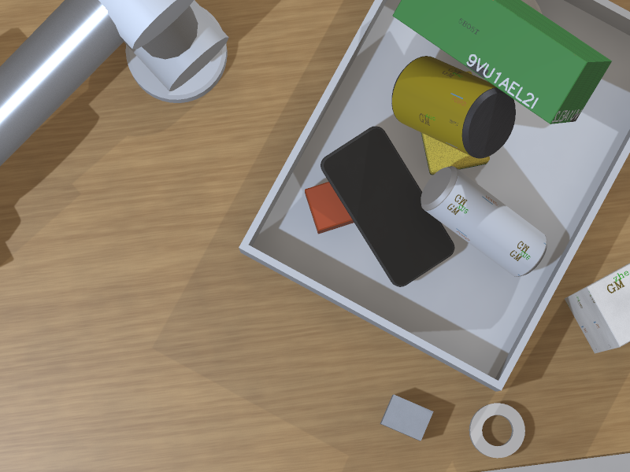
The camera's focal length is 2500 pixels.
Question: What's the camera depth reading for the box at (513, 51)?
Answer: Roughly 2.45 m.

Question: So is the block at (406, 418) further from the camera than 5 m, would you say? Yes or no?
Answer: No.

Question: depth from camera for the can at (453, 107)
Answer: Roughly 2.46 m.

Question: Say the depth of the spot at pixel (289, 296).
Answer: Roughly 2.59 m.

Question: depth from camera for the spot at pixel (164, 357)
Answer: Roughly 2.58 m.

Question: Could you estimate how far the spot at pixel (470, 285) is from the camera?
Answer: Roughly 2.59 m.

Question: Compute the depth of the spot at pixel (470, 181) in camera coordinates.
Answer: Roughly 2.51 m.

